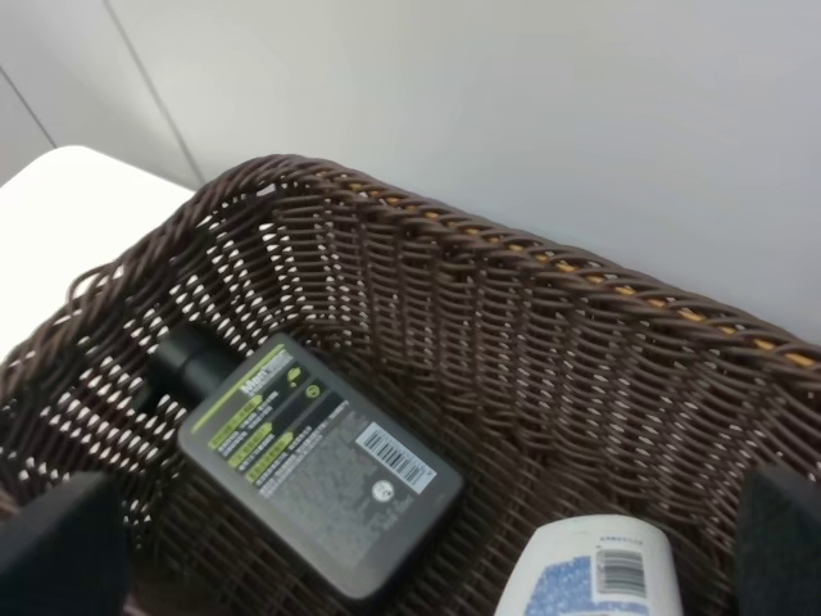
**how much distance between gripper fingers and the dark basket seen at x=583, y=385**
18.9 centimetres

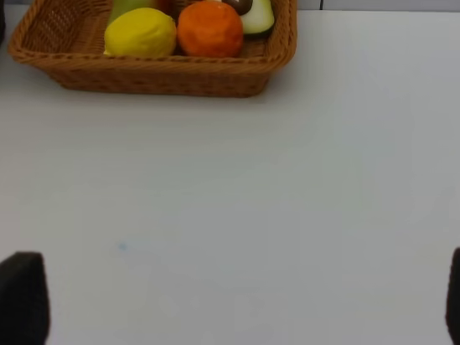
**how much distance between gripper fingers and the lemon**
44.5 centimetres

